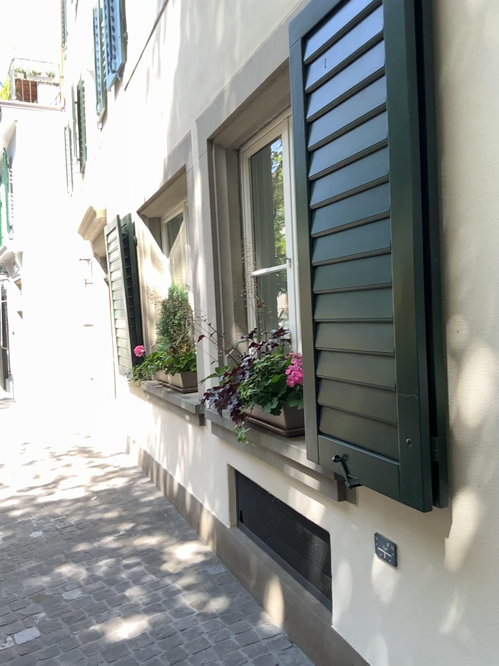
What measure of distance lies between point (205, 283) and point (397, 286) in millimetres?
1904

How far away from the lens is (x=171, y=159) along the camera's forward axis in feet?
12.1

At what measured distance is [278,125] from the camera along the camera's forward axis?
265 cm

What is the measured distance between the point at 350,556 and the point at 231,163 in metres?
2.16

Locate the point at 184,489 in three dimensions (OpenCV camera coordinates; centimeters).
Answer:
(-47, 112, 393)

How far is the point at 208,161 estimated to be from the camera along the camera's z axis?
314 centimetres

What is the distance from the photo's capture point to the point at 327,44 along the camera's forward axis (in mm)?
1727

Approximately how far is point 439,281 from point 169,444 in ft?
10.6

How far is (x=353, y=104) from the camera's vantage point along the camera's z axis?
5.30 ft

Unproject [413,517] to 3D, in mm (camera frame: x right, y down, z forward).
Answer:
(481, 552, 1642)

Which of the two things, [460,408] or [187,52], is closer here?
[460,408]

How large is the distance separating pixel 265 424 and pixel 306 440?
1.11 feet

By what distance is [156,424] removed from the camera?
15.9 feet

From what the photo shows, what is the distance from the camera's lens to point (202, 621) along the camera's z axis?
2604 millimetres

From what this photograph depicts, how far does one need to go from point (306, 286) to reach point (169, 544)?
231 cm

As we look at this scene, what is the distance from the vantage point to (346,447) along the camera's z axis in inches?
68.7

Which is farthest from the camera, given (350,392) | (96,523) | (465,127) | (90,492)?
(90,492)

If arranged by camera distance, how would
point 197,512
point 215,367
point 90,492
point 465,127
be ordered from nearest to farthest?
point 465,127, point 215,367, point 197,512, point 90,492

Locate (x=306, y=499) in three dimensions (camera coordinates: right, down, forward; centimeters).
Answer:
(23, 68, 224)

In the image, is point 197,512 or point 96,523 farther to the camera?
point 96,523

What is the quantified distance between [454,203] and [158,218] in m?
3.66

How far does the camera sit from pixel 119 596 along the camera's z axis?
2918 millimetres

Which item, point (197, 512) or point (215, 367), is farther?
point (197, 512)
